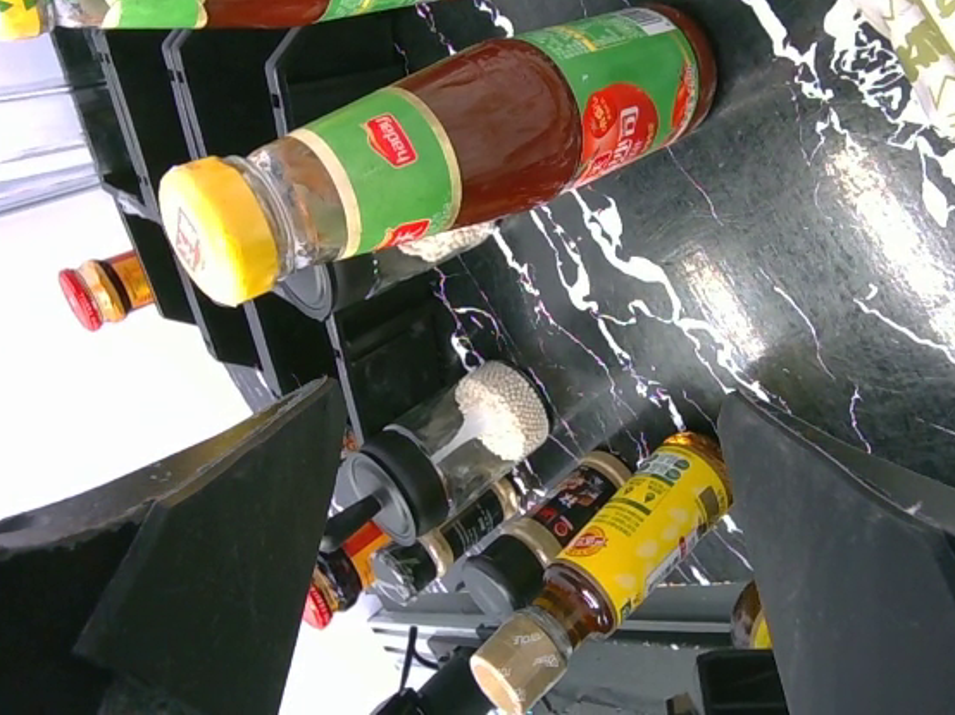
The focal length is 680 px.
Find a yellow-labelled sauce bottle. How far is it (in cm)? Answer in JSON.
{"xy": [676, 495], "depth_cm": 30.1}
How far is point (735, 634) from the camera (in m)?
0.36
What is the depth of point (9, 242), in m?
0.85
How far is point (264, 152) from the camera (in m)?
0.16
